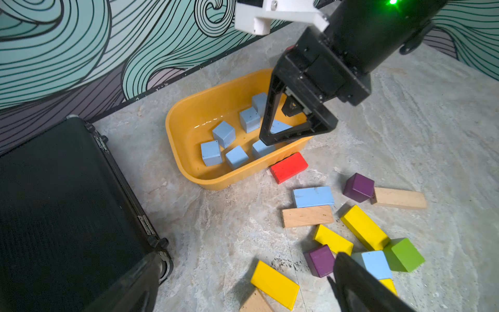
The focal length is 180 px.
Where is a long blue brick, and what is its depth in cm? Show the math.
Pixel: (313, 196)
Endpoints: (293, 198), (332, 195)
Size in pixels = √((332 - 293)² + (198 - 195)²) = 39 px
True size ≈ 6.4 cm
Distance from the camera = focal length × true size / size in pixels = 180 × 6.4 / 39 = 29.5 cm
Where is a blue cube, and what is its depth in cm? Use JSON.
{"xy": [375, 262], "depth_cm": 22.6}
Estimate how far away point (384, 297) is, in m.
0.064
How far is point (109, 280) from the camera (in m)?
0.193
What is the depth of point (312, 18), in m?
0.141
